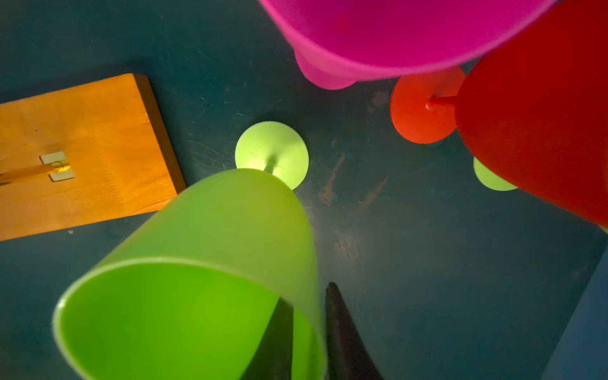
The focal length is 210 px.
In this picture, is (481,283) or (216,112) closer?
(216,112)

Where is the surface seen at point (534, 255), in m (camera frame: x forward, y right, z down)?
(0.256, 0.273, 0.091)

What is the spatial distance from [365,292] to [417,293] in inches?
2.58

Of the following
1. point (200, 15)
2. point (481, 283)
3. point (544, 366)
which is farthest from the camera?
point (544, 366)

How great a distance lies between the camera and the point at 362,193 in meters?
0.24

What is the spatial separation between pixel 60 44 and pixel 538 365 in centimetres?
67.4

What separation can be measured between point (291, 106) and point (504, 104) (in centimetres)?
16.1

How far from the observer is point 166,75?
0.666 ft

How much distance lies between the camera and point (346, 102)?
21.0 cm

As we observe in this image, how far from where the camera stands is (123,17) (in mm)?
190

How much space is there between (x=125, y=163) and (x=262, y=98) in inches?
5.72

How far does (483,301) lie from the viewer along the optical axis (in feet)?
0.90

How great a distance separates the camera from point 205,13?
189 millimetres

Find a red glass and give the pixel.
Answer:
(539, 131)

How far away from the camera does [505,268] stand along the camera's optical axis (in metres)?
0.26

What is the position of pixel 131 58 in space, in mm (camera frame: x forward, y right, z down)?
(199, -163, -101)

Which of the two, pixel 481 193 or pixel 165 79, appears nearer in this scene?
pixel 165 79

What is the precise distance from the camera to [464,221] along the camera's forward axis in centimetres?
24.4
